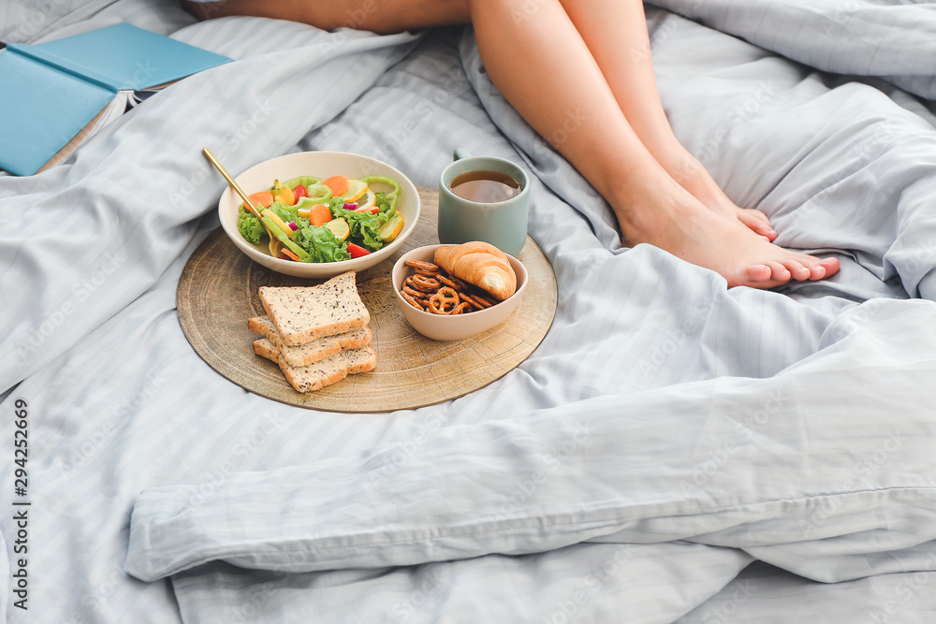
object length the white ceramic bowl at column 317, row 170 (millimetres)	215
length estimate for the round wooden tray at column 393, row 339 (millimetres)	343
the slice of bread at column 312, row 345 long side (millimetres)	112
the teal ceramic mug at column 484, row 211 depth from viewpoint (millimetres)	928
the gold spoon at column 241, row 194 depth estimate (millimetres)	961
